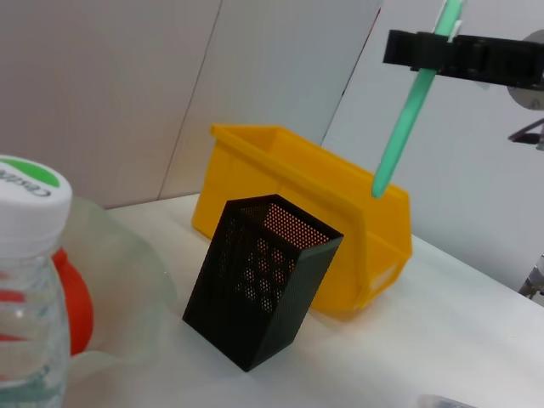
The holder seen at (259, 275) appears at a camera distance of 373mm.
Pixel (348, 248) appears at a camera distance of 472mm.
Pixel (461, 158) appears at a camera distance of 842mm.
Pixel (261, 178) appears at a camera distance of 508mm.
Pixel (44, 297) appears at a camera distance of 163mm.
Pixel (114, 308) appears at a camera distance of 368mm.
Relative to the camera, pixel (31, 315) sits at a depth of 159mm.
